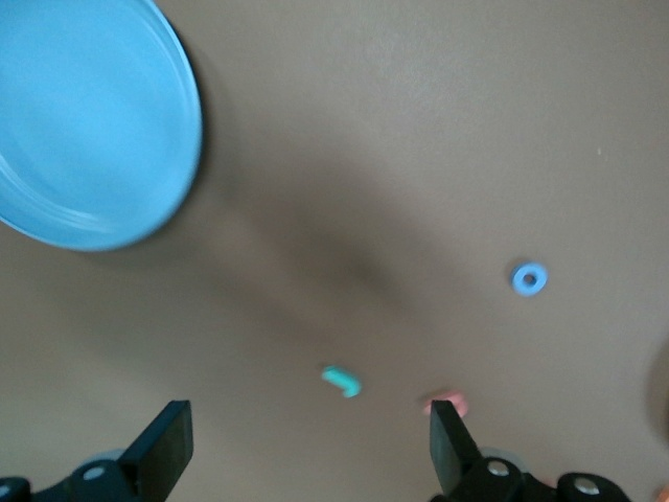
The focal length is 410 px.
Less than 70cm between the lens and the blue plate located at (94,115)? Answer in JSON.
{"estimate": true}
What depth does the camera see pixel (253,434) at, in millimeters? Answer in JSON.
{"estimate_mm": 381}
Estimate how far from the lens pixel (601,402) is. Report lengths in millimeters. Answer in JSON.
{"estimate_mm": 348}
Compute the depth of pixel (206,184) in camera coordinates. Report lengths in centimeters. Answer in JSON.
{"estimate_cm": 31.1}
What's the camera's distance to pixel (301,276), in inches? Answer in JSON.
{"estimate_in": 13.0}
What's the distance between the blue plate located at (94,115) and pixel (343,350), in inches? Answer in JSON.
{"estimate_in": 10.5}
